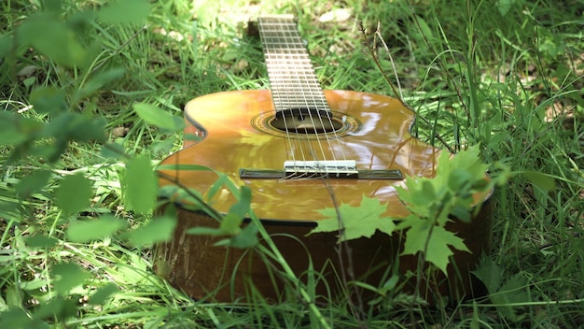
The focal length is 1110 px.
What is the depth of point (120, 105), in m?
1.674
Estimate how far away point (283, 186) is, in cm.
119.1
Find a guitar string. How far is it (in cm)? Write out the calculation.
Pixel: (282, 87)
Endpoints: (271, 21), (300, 175)
Span in pixels = sqrt((300 - 271)^2 + (175 - 21)^2) = 157 px
Physical span ≈ 21.6 cm
Distance from the camera = focal length * physical span / span in pixels = 1110 * 21.6 / 157 = 152.7 cm
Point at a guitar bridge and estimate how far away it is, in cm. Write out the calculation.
Pixel: (320, 171)
Endpoints: (240, 171), (400, 171)
Span in pixels = 400 - 240 = 160 px
Physical span ≈ 17.6 cm
Distance from the camera = focal length * physical span / span in pixels = 1110 * 17.6 / 160 = 122.1 cm
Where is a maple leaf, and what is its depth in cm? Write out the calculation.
Pixel: (356, 220)
Endpoints: (316, 222), (390, 218)
Span in pixels = sqrt((390 - 316)^2 + (222 - 218)^2) = 74 px
Physical span ≈ 7.2 cm
Distance from the camera = focal length * physical span / span in pixels = 1110 * 7.2 / 74 = 108.0 cm
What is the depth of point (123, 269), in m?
1.254
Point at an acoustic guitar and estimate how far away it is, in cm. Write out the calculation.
Pixel: (302, 178)
Endpoints: (162, 162), (490, 204)
Span in pixels = sqrt((490 - 162)^2 + (204 - 162)^2) = 331 px
Physical span ≈ 37.2 cm
Distance from the camera = focal length * physical span / span in pixels = 1110 * 37.2 / 331 = 124.7 cm
